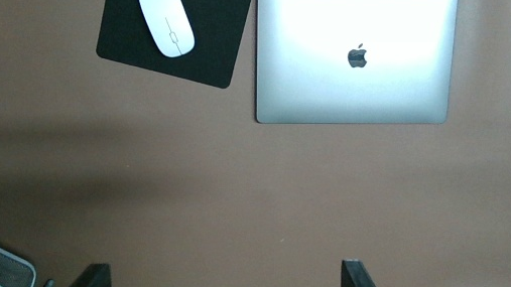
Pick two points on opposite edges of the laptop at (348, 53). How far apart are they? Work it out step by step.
Real size ≈ 30.2 cm
Opposite edges: (257, 52), (452, 56)
Size in pixels = √((452 − 257)² + (56 − 52)²) = 195 px
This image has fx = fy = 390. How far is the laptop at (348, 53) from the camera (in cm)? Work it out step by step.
Distance from the camera = focal length × real size ÷ size in pixels = 390 × 30.2 ÷ 195 = 60.4 cm
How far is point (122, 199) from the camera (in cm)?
62.7
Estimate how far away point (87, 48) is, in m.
0.58
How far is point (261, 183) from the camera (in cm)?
63.1
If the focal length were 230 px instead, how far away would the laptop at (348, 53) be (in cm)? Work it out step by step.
Distance from the camera = focal length × real size ÷ size in pixels = 230 × 30.2 ÷ 195 = 35.6 cm
